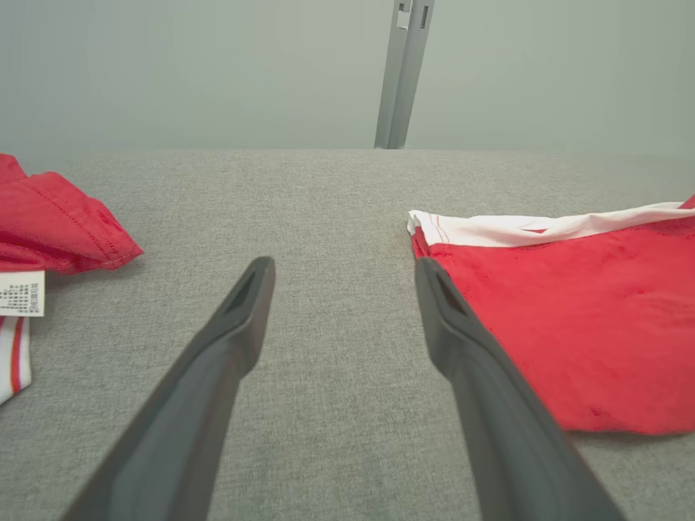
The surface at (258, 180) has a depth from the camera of 32.6 centimeters.
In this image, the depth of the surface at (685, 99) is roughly 86.0 centimeters.
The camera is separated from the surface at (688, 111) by 88.8 centimeters.
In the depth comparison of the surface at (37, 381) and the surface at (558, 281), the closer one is the surface at (37, 381).
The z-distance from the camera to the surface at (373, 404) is 17.5 centimeters.
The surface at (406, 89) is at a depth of 68.2 centimeters.
